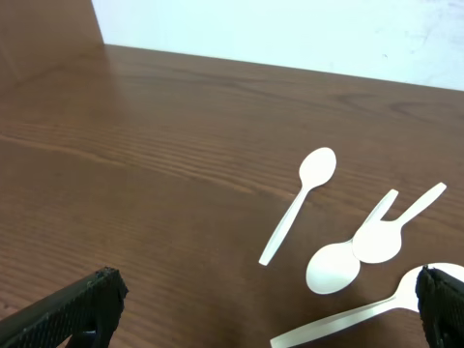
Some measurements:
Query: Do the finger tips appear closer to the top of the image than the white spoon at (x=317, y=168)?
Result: No.
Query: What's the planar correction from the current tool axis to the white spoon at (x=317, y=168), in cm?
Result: You'd move 5.6 cm right and 7.7 cm down.
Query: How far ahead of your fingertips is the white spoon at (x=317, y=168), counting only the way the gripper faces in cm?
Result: 24.9 cm in the pointing direction.
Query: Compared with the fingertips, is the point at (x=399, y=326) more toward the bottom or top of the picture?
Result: The point at (x=399, y=326) is nearer the bottom of the picture than the fingertips.
